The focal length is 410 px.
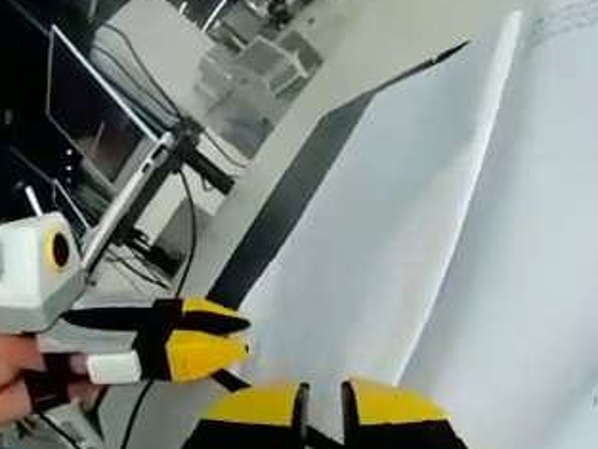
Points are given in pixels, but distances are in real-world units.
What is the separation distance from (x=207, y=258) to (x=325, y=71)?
407 millimetres

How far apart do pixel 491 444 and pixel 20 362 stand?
0.258 metres

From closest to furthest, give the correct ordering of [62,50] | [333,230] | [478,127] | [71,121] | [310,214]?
[478,127] < [333,230] < [310,214] < [62,50] < [71,121]

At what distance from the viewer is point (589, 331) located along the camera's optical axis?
0.090 metres

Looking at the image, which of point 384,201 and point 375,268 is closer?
point 375,268

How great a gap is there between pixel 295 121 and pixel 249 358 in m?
0.439

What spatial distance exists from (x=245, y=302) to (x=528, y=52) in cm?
26.6

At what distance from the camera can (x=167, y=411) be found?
0.296 metres

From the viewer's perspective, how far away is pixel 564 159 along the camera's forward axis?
13.5cm

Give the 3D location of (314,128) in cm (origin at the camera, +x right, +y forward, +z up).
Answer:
(1.8, 48.5, 11.7)

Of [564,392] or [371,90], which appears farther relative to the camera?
[371,90]

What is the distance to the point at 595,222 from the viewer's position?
4.26 inches

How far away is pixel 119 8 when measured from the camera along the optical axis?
413.4 cm

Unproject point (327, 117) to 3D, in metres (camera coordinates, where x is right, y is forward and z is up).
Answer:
(0.034, 0.472, 0.128)

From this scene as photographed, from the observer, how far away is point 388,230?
212 mm

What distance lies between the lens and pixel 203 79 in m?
3.953

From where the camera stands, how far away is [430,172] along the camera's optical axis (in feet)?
0.700

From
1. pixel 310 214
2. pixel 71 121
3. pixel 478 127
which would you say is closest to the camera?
pixel 478 127

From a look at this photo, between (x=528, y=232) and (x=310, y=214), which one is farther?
(x=310, y=214)

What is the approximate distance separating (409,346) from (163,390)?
26.7cm

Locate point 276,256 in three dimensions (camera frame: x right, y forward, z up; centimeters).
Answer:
(-1.9, 32.7, -2.6)

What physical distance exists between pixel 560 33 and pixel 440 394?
0.207 metres

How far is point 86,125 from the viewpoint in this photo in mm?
625
